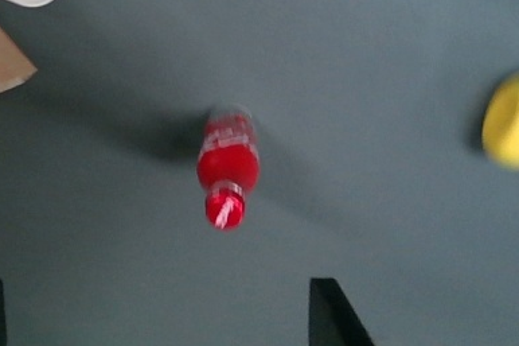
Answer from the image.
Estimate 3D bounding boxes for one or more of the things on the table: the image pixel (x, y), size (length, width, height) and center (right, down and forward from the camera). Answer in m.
1. red plastic bottle: [227, 167], [0.046, 0.039, 0.191], [-0.027, -0.017, 0.454] m

